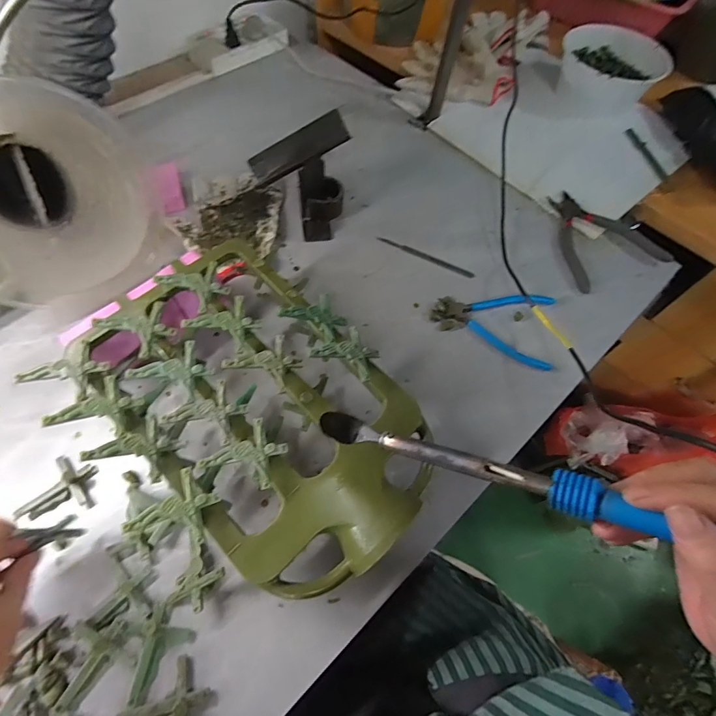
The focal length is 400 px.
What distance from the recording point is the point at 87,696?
1.038ft

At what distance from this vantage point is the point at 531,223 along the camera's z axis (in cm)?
59.2

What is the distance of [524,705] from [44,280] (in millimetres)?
634

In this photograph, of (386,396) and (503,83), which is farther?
(503,83)

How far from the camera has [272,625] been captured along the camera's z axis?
34.4cm

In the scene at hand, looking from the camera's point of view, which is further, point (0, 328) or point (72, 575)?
point (0, 328)

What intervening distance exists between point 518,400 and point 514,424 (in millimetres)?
28

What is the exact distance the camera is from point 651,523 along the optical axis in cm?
21.0

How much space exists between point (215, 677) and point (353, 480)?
0.192 m

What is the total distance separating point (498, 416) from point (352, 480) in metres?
0.192

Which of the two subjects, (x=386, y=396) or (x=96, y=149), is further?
(x=96, y=149)

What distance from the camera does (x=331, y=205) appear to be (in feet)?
1.823

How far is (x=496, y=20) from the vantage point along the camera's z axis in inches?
31.74

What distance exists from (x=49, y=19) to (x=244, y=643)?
692 mm

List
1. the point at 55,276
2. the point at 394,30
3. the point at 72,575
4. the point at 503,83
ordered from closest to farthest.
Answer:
the point at 72,575
the point at 55,276
the point at 503,83
the point at 394,30

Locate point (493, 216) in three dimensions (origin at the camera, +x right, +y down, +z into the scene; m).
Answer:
(0.195, -0.204, 0.579)

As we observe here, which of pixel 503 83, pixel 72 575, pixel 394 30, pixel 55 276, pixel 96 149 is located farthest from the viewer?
pixel 394 30

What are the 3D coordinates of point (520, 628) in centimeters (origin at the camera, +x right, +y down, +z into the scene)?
(16.4, 27.3, 40.6)

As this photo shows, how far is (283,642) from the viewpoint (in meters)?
0.339

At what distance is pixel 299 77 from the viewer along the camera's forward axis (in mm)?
751

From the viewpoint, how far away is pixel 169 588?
35.2 centimetres

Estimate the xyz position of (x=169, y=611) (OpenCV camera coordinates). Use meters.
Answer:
(-0.162, 0.218, 0.346)

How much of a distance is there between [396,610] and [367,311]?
13.23 inches
